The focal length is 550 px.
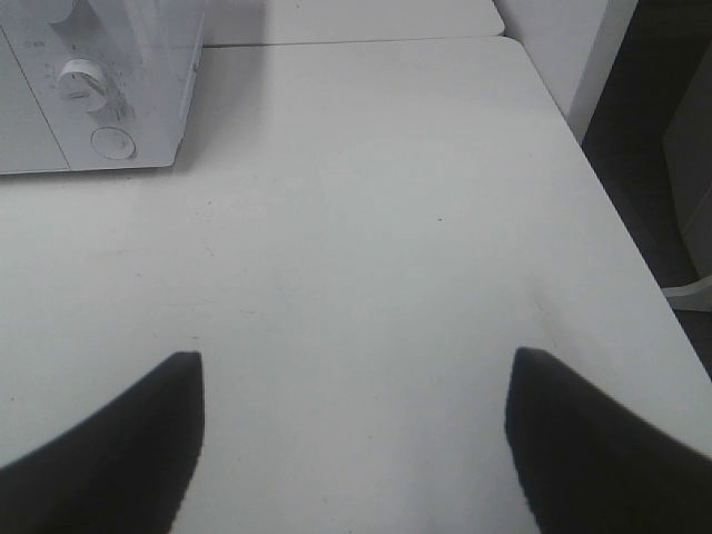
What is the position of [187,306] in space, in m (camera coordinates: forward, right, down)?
(0.433, -0.131, 0.048)

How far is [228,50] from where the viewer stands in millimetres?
685

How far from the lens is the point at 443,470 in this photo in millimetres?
349

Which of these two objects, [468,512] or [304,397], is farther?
[304,397]

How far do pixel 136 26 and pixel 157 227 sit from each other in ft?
0.537

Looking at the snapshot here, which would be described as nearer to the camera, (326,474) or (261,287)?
(326,474)

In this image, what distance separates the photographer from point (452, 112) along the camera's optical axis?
60.2 centimetres

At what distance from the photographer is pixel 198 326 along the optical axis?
420 mm

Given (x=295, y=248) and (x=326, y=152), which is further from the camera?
(x=326, y=152)

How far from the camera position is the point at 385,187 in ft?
1.717

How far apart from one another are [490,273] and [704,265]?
3.451 feet

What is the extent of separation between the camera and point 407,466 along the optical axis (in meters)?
0.350

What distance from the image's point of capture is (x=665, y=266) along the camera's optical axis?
131.5 cm

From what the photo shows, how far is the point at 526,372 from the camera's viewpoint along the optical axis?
10.9 cm

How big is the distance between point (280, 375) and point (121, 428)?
1.035 feet

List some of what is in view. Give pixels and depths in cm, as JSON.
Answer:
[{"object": "microwave", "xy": [95, 90], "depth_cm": 43.4}]

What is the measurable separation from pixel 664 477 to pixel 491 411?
1.044 feet

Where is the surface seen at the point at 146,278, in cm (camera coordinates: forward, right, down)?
(45.1, -16.9, 2.7)
